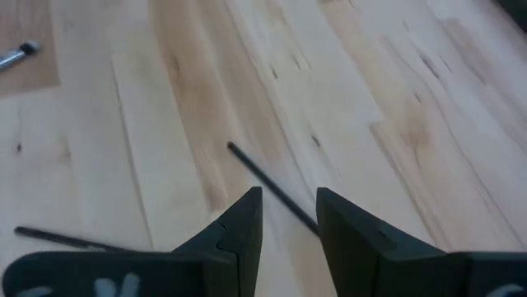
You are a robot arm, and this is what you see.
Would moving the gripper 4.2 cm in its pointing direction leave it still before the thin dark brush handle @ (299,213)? yes
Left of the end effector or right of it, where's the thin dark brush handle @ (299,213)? right
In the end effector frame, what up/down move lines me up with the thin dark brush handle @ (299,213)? 6.2 cm down
